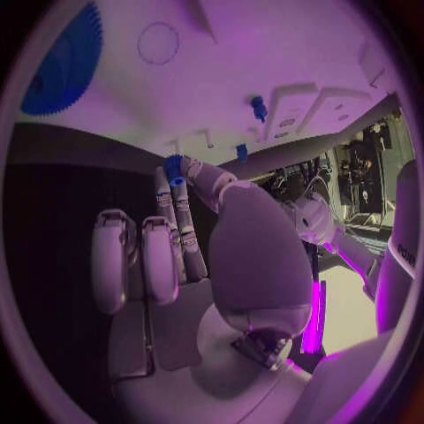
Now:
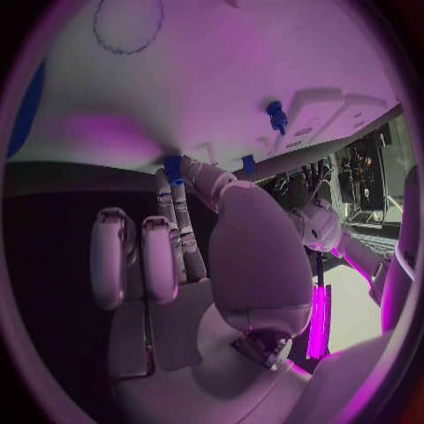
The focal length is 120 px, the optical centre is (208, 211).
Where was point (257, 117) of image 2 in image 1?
[243, 110]
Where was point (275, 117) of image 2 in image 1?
[257, 108]
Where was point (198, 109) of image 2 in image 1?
[197, 102]
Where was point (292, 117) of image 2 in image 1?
[274, 109]
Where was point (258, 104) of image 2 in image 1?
[242, 99]
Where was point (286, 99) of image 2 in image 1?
[266, 94]
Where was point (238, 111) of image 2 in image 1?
[227, 104]
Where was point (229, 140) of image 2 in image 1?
[222, 128]
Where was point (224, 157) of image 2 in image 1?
[220, 145]
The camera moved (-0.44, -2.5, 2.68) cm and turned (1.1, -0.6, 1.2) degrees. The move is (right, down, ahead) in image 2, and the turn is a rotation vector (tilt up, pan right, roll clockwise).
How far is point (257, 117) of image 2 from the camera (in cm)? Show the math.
In image 1: (243, 110)
Lens distortion: too large to triangulate
Depth ≈ 9.1 cm
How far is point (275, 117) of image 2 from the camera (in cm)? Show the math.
In image 1: (257, 108)
Lens distortion: too large to triangulate
Depth ≈ 8.0 cm
